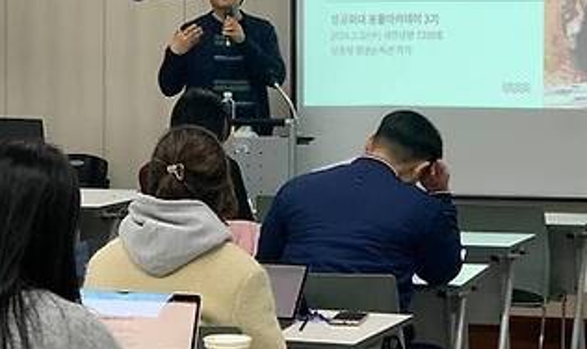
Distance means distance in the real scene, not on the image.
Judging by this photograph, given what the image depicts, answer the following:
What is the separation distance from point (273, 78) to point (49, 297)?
17.6 ft

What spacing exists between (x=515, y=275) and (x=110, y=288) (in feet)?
9.69

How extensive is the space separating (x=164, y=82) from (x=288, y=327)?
13.6 feet

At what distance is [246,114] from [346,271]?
136 inches

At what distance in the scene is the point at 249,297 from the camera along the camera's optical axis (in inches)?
145

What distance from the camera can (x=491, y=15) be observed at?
318 inches

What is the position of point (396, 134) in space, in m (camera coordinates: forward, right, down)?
(4.95, 0.31, -0.12)

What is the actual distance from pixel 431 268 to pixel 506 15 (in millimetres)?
3452

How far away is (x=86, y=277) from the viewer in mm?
3871

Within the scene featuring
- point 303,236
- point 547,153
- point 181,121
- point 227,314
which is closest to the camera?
point 227,314

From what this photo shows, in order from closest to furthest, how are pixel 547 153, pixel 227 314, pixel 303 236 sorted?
pixel 227 314 → pixel 303 236 → pixel 547 153

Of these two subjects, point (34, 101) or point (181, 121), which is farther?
point (34, 101)

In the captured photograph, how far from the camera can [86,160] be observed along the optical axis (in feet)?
28.5

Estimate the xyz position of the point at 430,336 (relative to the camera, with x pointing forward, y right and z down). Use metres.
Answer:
(5.28, 0.44, 0.52)

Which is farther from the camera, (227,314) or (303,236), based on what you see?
(303,236)

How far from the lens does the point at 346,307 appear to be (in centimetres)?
461

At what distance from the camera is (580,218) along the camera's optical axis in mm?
6742

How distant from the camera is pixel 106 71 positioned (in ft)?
29.9

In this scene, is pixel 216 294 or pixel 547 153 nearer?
pixel 216 294

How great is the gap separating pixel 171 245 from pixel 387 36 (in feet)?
15.3

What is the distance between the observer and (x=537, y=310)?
25.4 ft

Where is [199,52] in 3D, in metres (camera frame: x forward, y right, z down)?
(8.17, -0.46, -0.60)

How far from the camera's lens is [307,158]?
27.7 feet
